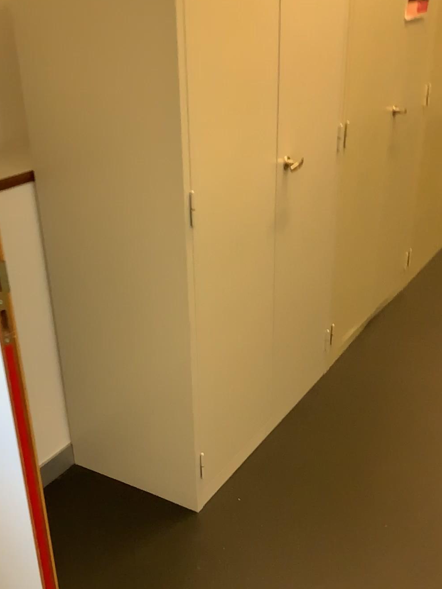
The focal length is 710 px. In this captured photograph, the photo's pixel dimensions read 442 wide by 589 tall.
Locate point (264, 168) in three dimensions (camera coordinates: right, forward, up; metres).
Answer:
(0.13, 2.11, 0.37)

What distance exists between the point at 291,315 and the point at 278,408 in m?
0.35

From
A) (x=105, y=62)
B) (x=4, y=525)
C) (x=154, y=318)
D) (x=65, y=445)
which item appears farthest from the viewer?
(x=65, y=445)

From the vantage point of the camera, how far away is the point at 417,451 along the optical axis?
239cm

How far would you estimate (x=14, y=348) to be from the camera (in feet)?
4.05

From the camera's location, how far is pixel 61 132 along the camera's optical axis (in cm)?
187

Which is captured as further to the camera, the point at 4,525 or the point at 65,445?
the point at 65,445

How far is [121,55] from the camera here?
170 cm

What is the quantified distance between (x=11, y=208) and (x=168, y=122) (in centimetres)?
57

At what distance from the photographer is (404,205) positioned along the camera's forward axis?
3469 mm

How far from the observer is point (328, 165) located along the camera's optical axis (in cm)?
252

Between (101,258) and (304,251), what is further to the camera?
(304,251)

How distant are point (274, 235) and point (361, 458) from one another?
31.6 inches

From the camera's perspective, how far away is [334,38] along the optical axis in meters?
2.37

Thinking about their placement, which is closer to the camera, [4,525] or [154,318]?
[4,525]

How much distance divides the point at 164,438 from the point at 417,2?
2175 mm

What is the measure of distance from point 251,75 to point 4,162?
799 mm

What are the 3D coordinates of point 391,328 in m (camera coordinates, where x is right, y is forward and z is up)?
(0.78, 3.27, -0.16)

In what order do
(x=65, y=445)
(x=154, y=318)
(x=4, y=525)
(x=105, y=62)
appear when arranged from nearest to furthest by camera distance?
(x=4, y=525)
(x=105, y=62)
(x=154, y=318)
(x=65, y=445)

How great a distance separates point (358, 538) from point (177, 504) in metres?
0.55

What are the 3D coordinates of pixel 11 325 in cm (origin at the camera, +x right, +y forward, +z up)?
(-36, 122, -5)

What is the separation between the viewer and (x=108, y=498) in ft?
7.28

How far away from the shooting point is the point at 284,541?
6.63 feet
